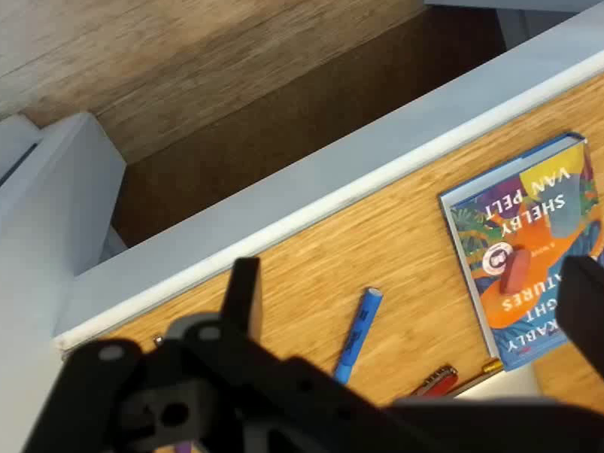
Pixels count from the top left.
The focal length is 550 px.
Guess how far point 378,134 is from the lens. Answer: About 64.5 cm.
Tell me if point 68,24 is beyond 300 cm from the camera. Answer yes or no. Answer: No.
Which is closer: point 234,304, point 341,177? Answer: Point 234,304.
Depth of point 444,320 from the viewer? Answer: About 63.3 cm.
am i right that point 71,445 is further from camera than point 358,175
Answer yes or no. Answer: No.
